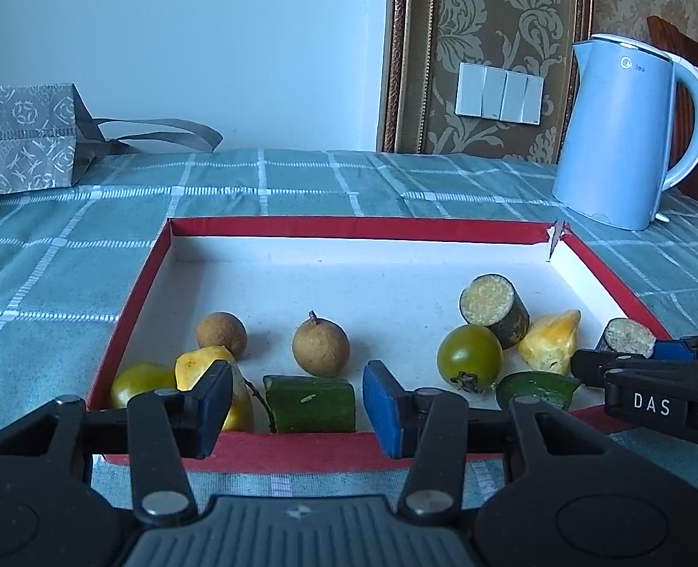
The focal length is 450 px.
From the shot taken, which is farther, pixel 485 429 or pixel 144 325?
pixel 144 325

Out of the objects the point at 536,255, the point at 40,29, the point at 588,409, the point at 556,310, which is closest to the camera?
the point at 588,409

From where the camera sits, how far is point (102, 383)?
167 millimetres

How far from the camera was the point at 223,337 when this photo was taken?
0.216 m

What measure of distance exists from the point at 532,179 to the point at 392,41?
0.944ft

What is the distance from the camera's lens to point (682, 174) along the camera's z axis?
1.493 ft

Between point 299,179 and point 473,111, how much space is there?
1.232ft

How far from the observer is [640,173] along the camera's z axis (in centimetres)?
46.0

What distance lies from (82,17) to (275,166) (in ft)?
1.421

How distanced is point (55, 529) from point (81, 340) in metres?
0.215

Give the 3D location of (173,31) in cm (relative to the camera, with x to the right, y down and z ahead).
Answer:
(-26.2, -38.8, 57.6)

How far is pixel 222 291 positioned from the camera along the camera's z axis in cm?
28.3

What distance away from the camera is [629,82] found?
1.382 ft

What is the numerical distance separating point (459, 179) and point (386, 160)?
10.5cm

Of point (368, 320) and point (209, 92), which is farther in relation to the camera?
point (209, 92)

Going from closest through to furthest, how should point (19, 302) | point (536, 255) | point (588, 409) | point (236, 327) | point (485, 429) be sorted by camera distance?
point (485, 429) → point (588, 409) → point (236, 327) → point (19, 302) → point (536, 255)

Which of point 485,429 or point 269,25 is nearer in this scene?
point 485,429

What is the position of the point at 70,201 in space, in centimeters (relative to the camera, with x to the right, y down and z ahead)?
(-28.1, -8.1, 39.0)

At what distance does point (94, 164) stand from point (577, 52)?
0.637 metres

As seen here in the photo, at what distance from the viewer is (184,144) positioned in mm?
560

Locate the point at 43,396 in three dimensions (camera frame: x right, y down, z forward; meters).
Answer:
(-0.156, 0.061, 0.189)

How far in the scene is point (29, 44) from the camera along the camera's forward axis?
1.733ft

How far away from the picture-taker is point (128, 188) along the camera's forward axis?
42.1 centimetres
